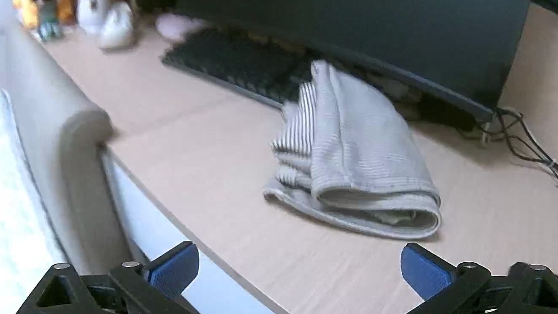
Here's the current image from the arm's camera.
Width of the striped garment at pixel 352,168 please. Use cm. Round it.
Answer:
About 17cm.
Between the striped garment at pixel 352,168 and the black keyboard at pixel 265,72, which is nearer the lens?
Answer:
The striped garment.
